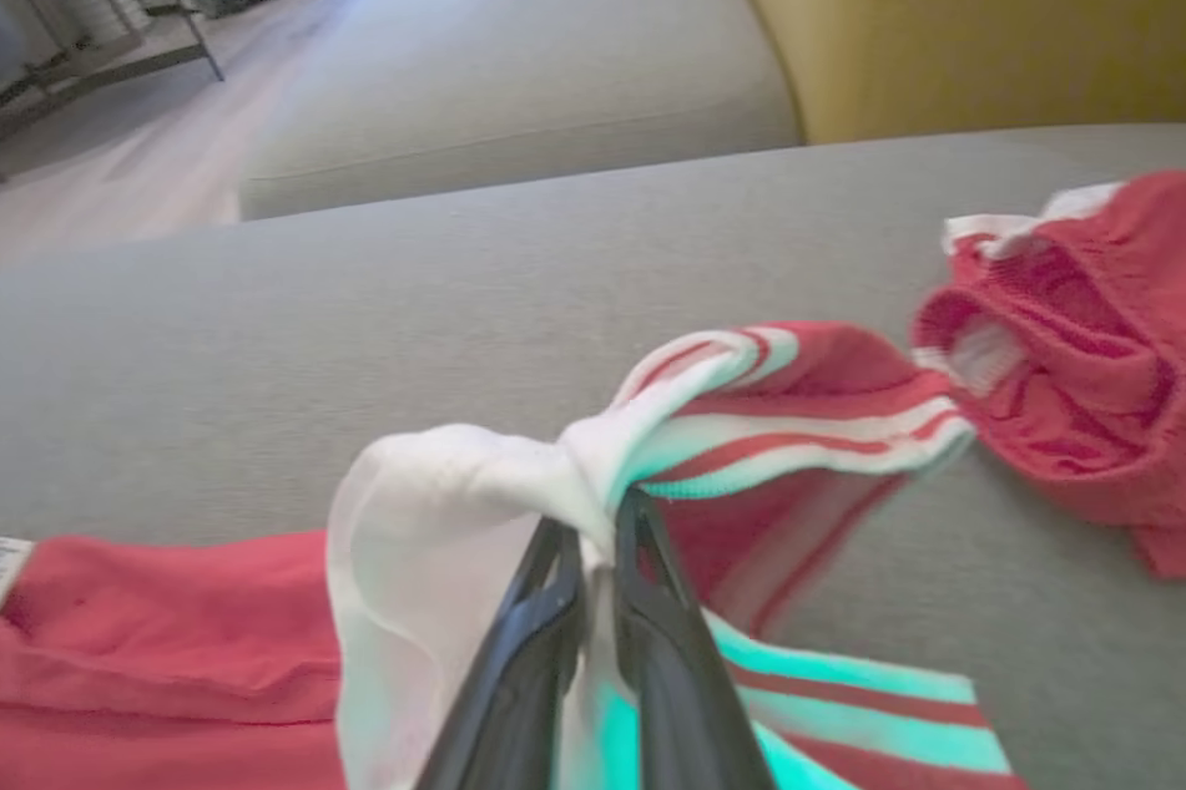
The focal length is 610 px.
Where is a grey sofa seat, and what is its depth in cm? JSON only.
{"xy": [509, 71], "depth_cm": 57.7}
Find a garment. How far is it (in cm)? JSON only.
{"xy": [1152, 327], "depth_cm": 18.0}
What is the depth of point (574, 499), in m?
0.09
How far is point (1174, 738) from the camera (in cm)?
15.8
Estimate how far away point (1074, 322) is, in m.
0.21
